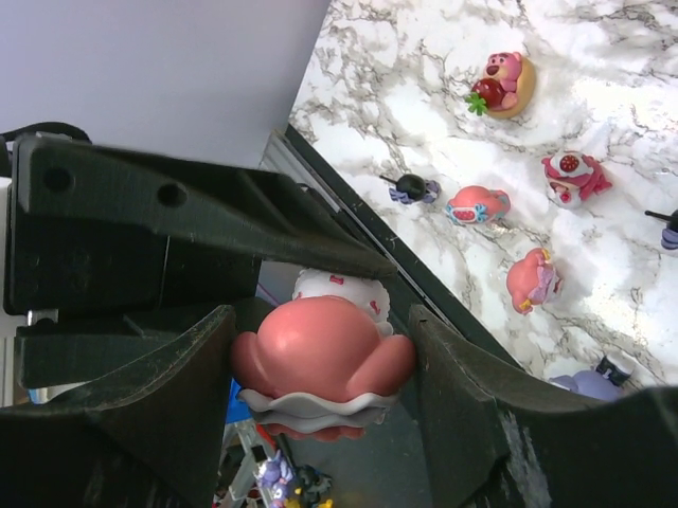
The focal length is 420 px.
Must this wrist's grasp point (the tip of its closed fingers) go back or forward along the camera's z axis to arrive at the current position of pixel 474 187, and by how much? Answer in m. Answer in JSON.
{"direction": "forward", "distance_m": 0.263}

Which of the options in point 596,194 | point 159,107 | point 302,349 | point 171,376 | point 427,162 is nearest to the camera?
point 171,376

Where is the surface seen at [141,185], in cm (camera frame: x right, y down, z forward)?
(-6.5, -2.3, 13.3)

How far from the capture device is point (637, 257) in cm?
34.0

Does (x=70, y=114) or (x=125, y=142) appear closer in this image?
(x=70, y=114)

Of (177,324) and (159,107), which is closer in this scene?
(177,324)

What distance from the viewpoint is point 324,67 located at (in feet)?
2.276

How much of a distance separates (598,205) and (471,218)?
108mm

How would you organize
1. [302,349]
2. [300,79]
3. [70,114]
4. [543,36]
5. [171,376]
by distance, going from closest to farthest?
[171,376], [302,349], [543,36], [70,114], [300,79]

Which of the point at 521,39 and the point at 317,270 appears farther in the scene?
the point at 521,39

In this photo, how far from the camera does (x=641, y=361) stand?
1.102 ft

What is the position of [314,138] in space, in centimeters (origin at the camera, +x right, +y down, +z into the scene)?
(-4.8, -20.4, 71.7)

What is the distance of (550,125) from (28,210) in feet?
1.371

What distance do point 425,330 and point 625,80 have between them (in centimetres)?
36.3

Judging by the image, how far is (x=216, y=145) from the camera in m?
0.782

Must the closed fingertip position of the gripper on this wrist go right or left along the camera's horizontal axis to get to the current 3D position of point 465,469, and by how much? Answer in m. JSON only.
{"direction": "right", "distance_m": 0.028}

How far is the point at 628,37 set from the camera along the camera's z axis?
1.137ft

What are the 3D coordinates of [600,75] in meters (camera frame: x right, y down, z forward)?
(0.229, -0.160, 0.364)

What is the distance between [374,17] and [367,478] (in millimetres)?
664

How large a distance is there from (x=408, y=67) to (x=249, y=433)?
63.1 cm

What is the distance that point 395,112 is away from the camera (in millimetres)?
562

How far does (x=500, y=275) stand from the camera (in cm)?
43.7

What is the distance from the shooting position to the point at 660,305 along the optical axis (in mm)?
326

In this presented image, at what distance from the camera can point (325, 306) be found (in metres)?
0.123

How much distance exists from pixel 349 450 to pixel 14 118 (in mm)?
698

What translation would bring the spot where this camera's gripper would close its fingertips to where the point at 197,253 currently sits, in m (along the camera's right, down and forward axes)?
(-0.057, -0.021, 0.032)

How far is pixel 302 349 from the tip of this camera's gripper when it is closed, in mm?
36
